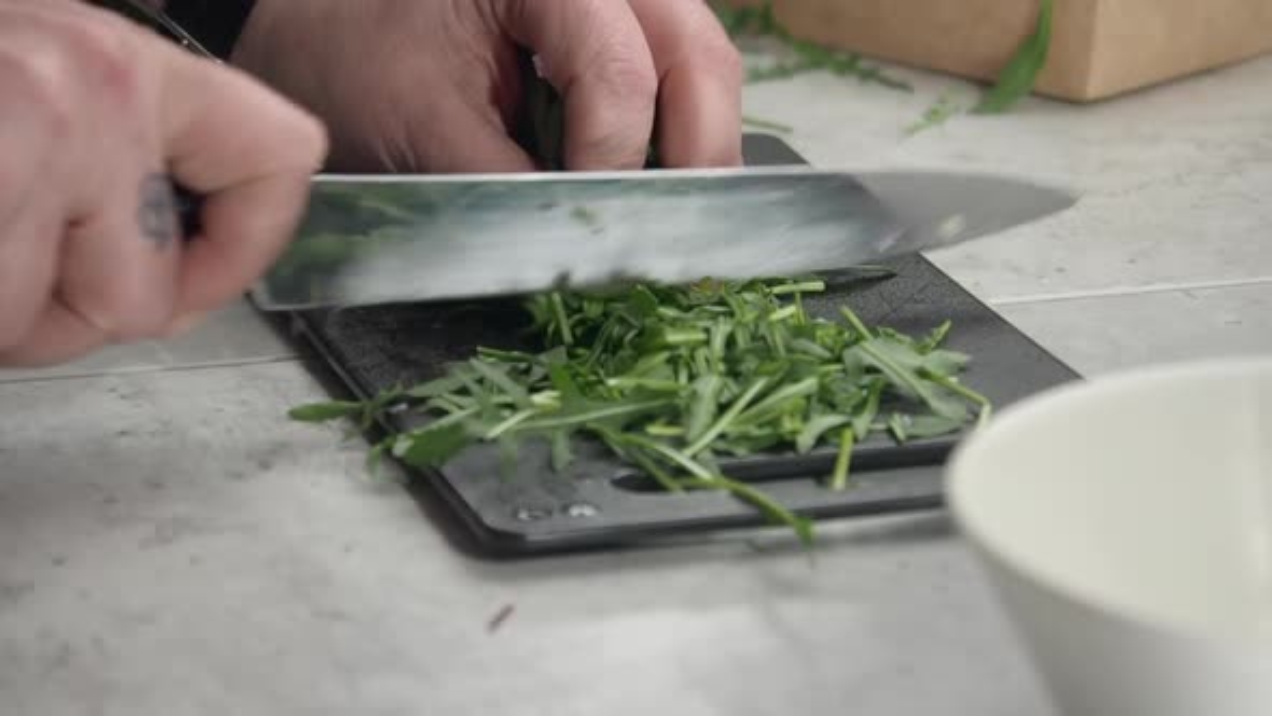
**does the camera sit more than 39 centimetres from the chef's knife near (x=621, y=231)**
Yes.

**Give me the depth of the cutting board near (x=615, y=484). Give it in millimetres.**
731 millimetres.

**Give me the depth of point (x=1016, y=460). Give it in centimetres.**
59.2 centimetres.

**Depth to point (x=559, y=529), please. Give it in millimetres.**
704 millimetres.

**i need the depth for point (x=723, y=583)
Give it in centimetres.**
69.9 centimetres.

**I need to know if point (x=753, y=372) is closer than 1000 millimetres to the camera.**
Yes.

